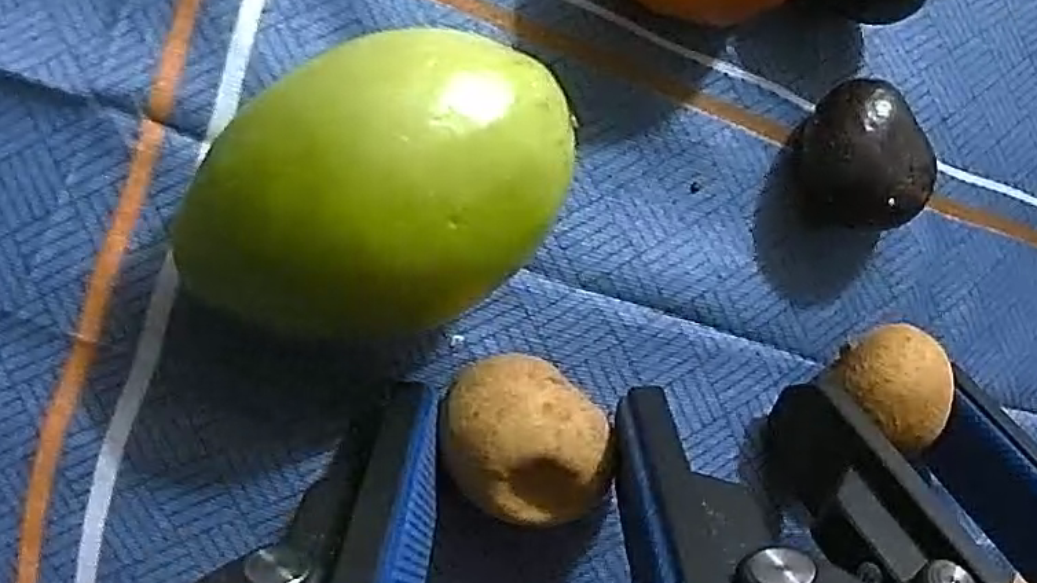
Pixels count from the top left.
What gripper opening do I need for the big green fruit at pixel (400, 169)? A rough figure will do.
4 cm wide.
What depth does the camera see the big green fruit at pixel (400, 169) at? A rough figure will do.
The camera is 10 cm from the big green fruit at pixel (400, 169).
